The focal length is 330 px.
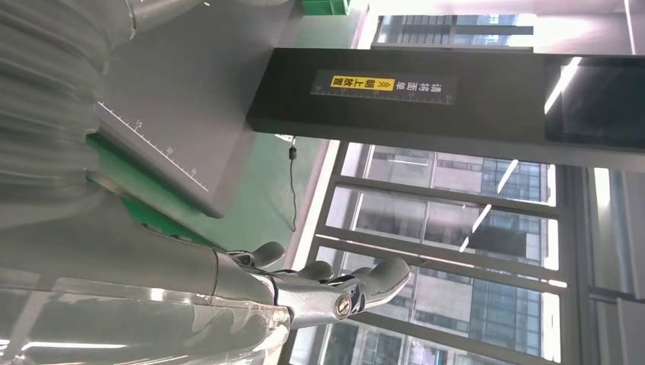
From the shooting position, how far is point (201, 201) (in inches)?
15.22

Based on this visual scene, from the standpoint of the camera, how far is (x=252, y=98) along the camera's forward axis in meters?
0.46

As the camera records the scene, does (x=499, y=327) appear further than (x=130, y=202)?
Yes

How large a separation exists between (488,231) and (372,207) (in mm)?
890

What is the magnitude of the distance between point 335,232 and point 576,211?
174.2 cm

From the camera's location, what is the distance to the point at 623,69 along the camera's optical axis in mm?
352

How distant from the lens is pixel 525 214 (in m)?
2.37

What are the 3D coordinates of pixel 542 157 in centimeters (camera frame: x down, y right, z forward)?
(-3.2, 24.3, 35.6)

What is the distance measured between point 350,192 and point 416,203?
1.840 ft

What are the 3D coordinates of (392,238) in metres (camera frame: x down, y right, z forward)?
(0.406, 0.565, 2.586)

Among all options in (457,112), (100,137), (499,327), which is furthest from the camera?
(499,327)

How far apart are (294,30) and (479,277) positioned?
2242mm

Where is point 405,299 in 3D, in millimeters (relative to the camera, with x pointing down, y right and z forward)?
(799, 601, 2325)

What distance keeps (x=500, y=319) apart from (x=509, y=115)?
7.240ft

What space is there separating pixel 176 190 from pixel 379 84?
27.6 cm

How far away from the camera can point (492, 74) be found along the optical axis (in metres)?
0.39

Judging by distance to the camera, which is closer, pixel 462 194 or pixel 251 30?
pixel 251 30

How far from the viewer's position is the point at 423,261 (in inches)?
95.49

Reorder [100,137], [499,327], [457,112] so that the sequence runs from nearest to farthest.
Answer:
[100,137] → [457,112] → [499,327]

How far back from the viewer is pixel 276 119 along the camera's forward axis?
0.43 m

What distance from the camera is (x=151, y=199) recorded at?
33.4cm

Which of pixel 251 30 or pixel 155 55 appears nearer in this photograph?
pixel 155 55

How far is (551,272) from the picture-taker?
2160 mm
